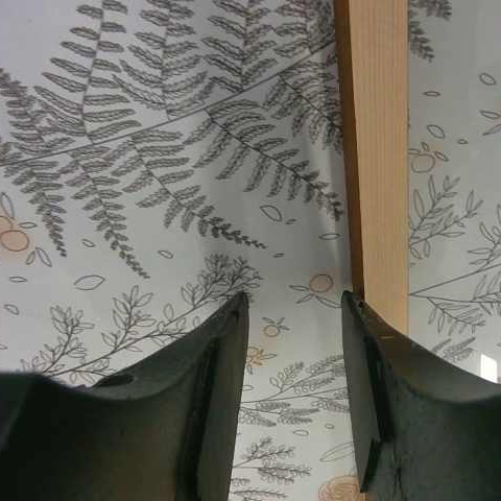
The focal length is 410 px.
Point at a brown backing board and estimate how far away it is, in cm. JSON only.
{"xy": [371, 26], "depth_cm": 11.2}
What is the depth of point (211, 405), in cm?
8.3
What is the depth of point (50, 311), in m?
0.15
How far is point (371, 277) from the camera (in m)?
0.14
